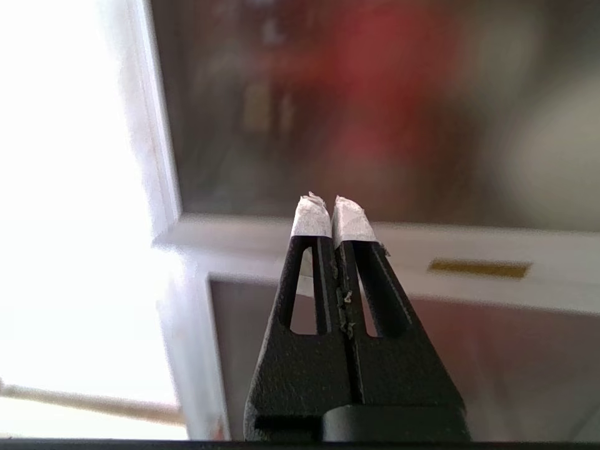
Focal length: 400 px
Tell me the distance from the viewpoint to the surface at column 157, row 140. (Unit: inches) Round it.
Its depth is about 14 inches.
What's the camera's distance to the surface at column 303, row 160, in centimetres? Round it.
Estimated at 36 centimetres.
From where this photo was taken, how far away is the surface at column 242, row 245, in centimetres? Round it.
41 centimetres.
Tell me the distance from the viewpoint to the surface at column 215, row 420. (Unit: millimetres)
The camera is 607 millimetres from the surface at column 215, row 420.
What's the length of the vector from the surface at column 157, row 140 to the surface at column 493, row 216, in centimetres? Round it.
About 31 centimetres apart.
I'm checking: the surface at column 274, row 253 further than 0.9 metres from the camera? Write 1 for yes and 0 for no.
0
